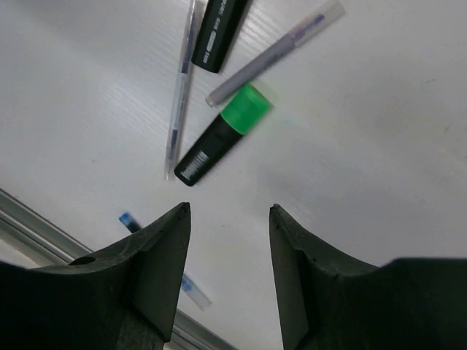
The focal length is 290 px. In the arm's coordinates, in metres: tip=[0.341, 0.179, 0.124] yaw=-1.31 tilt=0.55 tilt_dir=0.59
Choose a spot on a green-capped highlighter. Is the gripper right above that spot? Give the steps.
Green-capped highlighter: at (249, 106)
Going straight down, the gripper lands at: (258, 152)
Offset right in the image ≈ -0.006 m
Offset up in the image ≈ 0.041 m
Image right, in the arm's axes = (cos(yaw), sin(yaw)) = (cos(-1.31), sin(-1.31)) = (0.258, -0.966)
Image up, in the arm's axes = (-sin(yaw), cos(yaw)) = (0.966, 0.258)
Move = offset right * image right + offset up * image up = -0.006 * (0.258, -0.966) + 0.041 * (0.966, 0.258) = (0.038, 0.016) m
New position = tip + move = (0.341, 0.179) + (0.038, 0.016) = (0.379, 0.195) m
Distance to move = sqrt(0.038^2 + 0.016^2) = 0.041 m
Lined up (within 0.02 m)? 0.041 >= 0.02, so no
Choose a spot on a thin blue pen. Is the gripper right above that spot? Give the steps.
Thin blue pen: at (179, 105)
Going straight down, the gripper lands at: (258, 152)
Offset right in the image ≈ -0.067 m
Offset up in the image ≈ 0.039 m
Image right, in the arm's axes = (cos(yaw), sin(yaw)) = (cos(-1.31), sin(-1.31)) = (0.258, -0.966)
Image up, in the arm's axes = (-sin(yaw), cos(yaw)) = (0.966, 0.258)
Move = offset right * image right + offset up * image up = -0.067 * (0.258, -0.966) + 0.039 * (0.966, 0.258) = (0.020, 0.075) m
New position = tip + move = (0.341, 0.179) + (0.020, 0.075) = (0.361, 0.254) m
Distance to move = sqrt(0.020^2 + 0.075^2) = 0.078 m
Lined up (within 0.02 m)? 0.078 >= 0.02, so no
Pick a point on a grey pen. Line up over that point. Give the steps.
Grey pen: at (331, 11)
Going straight down, the gripper lands at: (258, 152)
Offset right in the image ≈ 0.050 m
Offset up in the image ≈ 0.107 m
Image right, in the arm's axes = (cos(yaw), sin(yaw)) = (cos(-1.31), sin(-1.31)) = (0.258, -0.966)
Image up, in the arm's axes = (-sin(yaw), cos(yaw)) = (0.966, 0.258)
Move = offset right * image right + offset up * image up = 0.050 * (0.258, -0.966) + 0.107 * (0.966, 0.258) = (0.116, -0.021) m
New position = tip + move = (0.341, 0.179) + (0.116, -0.021) = (0.457, 0.158) m
Distance to move = sqrt(0.116^2 + (-0.021)^2) = 0.118 m
Lined up before the move (within 0.02 m)? 0.118 >= 0.02, so no
